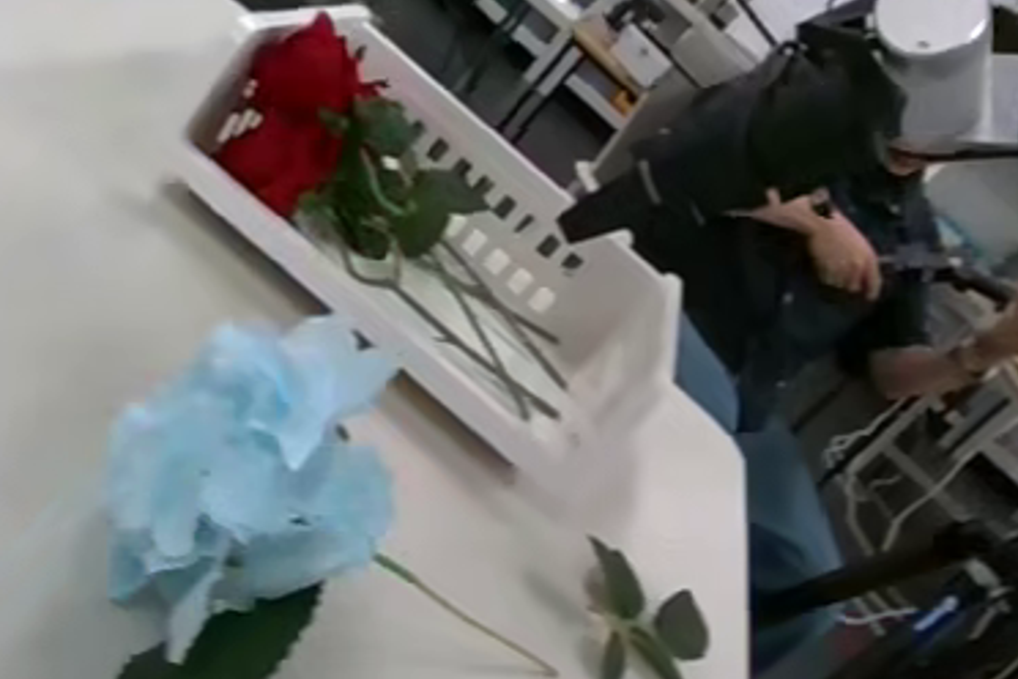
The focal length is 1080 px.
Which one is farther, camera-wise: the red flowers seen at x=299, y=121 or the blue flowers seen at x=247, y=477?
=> The red flowers
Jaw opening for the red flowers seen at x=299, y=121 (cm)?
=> 8.3cm
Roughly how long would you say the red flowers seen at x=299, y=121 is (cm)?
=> 12.2cm
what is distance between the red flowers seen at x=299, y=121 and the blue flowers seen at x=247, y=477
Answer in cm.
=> 37.2cm
